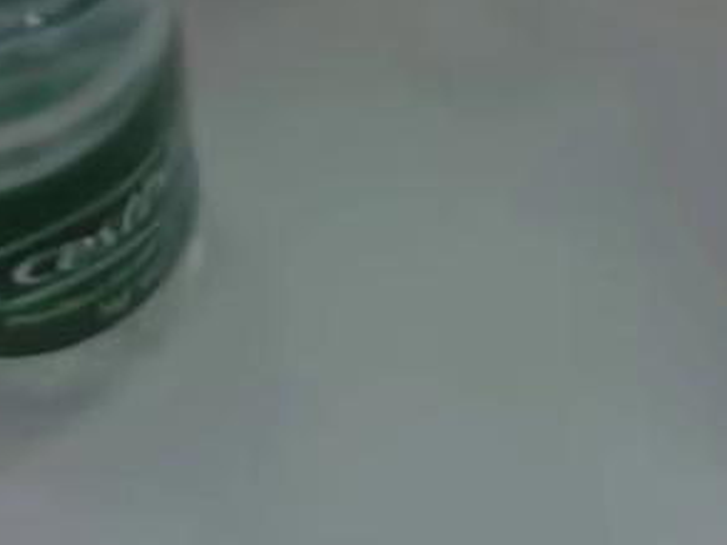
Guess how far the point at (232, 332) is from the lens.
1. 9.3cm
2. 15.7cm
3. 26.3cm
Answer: 3
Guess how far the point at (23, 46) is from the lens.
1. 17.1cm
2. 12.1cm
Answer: 1
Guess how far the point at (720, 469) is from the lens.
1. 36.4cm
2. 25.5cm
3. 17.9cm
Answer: 2
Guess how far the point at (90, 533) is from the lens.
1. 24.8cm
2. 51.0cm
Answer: 1
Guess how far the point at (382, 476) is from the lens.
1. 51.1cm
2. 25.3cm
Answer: 2
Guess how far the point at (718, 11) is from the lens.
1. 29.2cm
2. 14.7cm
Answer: 1
